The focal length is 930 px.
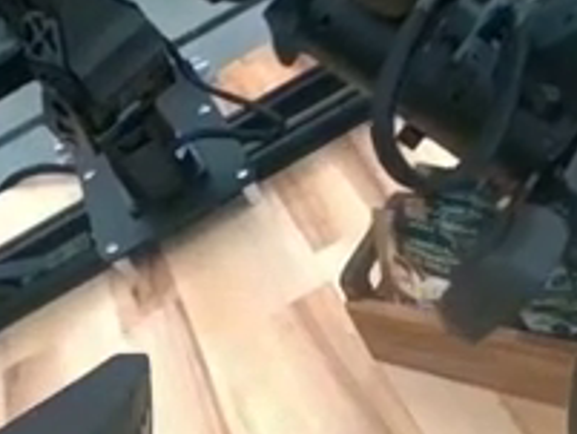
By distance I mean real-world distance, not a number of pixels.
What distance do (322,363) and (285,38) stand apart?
0.725 feet

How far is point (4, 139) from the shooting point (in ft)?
2.910

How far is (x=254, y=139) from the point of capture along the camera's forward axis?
0.696m

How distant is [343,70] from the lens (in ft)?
1.220

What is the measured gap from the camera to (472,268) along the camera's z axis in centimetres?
33.0

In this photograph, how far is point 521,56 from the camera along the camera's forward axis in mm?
337

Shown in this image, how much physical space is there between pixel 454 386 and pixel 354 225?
0.157m

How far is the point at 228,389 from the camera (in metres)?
0.552

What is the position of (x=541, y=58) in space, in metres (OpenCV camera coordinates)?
(0.090, -0.056, 0.334)

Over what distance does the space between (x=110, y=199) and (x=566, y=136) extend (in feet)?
1.397

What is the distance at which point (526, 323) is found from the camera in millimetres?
441

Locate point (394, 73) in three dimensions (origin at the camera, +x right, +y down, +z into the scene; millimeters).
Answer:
(39, -53, 345)

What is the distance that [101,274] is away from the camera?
684 millimetres

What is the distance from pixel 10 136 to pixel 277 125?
0.319 m

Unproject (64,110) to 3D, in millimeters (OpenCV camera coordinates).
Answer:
(-152, -72, 632)

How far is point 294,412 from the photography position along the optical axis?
51.9 cm

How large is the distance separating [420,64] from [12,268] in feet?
1.391
